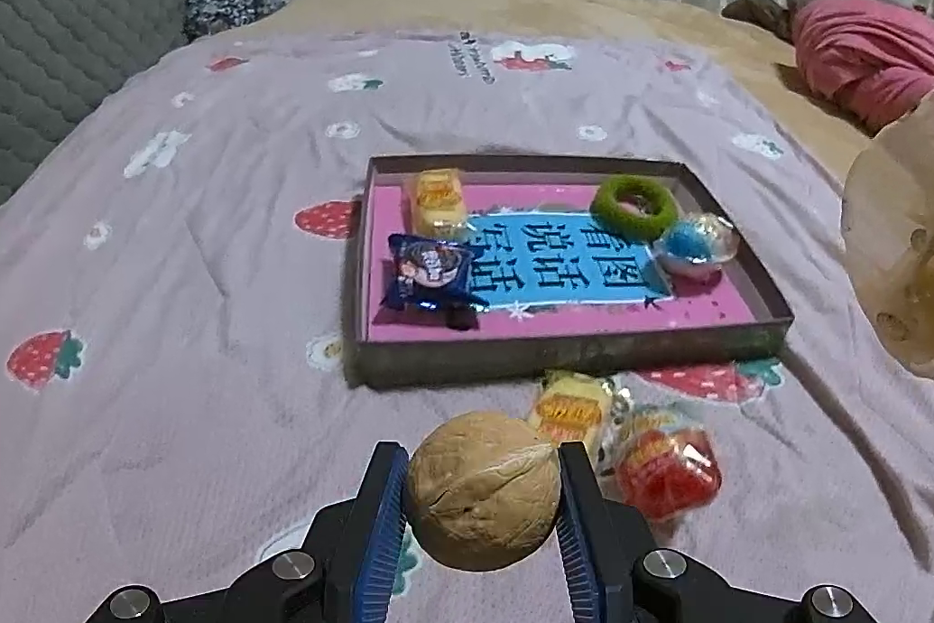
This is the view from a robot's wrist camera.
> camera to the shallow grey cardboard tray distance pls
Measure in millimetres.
Looks like 339 mm.
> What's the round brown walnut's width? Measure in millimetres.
Roughly 29 mm.
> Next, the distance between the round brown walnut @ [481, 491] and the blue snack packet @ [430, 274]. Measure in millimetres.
The distance is about 281 mm.
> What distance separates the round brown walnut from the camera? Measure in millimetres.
Close to 99 mm.
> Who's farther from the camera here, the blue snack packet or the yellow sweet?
the yellow sweet
